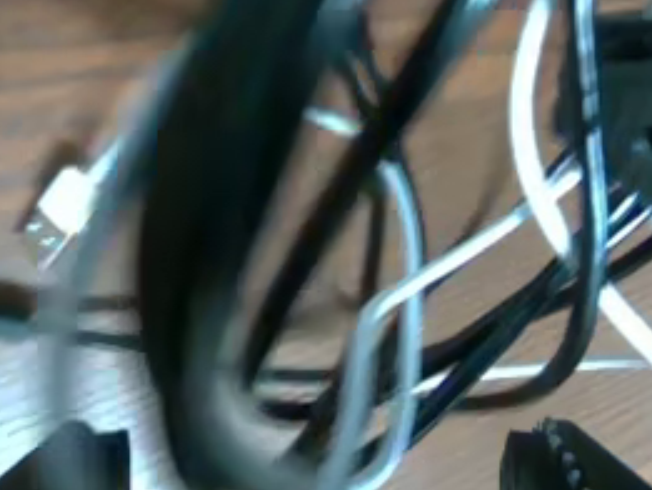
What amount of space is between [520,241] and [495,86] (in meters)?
0.06

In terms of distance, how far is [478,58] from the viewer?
0.921 ft

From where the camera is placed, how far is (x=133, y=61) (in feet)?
0.75

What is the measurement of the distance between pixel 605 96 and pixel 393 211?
0.14 m

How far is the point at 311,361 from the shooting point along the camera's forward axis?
0.27 meters

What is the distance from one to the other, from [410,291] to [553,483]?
180mm

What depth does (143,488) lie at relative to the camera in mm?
246

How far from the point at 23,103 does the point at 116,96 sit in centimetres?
2.5

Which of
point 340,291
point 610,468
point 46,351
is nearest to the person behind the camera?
point 610,468

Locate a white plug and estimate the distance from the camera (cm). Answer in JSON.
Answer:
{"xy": [53, 211], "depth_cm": 22.4}

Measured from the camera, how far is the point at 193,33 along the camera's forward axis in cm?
23.6

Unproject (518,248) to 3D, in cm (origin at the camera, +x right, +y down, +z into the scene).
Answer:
(7.0, 0.1, 29.8)

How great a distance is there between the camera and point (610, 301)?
1.047ft

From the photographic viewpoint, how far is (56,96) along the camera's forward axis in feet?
0.73

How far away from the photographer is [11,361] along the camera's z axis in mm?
225

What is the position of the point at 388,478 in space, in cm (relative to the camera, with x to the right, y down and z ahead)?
(2.1, 7.9, 28.3)

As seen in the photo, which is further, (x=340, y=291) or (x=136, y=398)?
(x=340, y=291)
